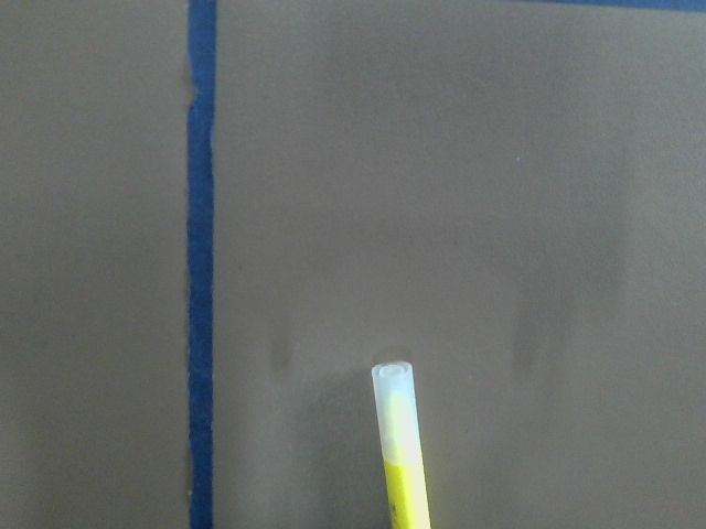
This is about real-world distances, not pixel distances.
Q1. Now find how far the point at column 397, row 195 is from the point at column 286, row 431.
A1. ~10.6 cm

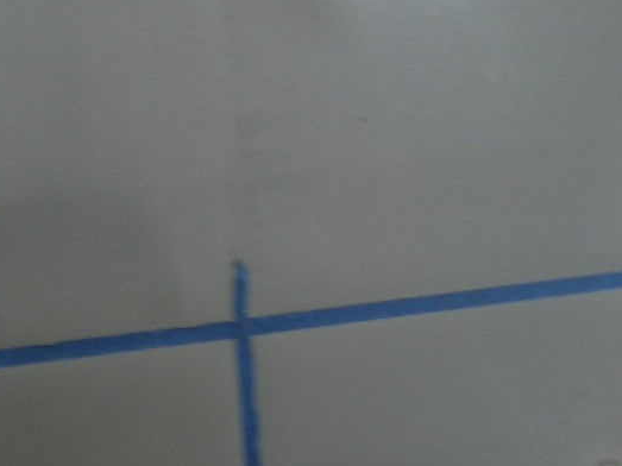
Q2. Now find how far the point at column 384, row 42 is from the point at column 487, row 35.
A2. ~5.8 cm

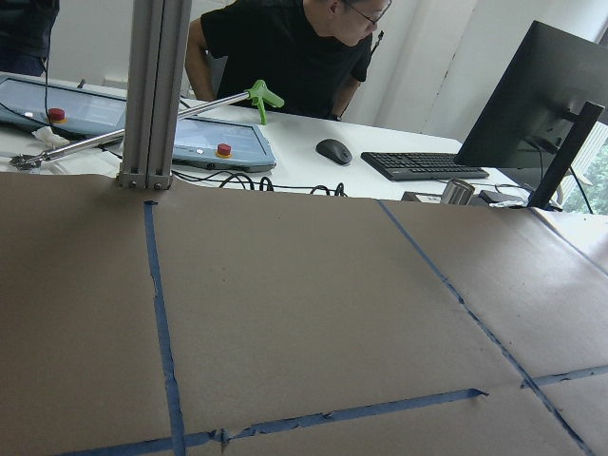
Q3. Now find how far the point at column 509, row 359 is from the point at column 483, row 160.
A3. ~58.9 cm

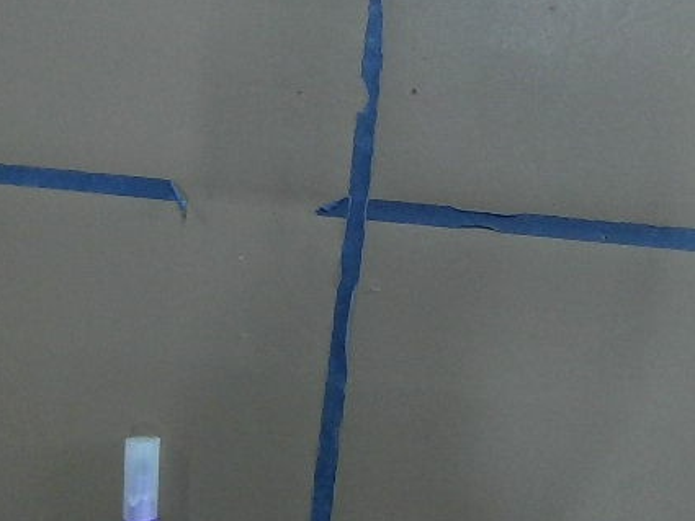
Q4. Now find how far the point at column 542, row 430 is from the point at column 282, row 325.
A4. ~12.8 cm

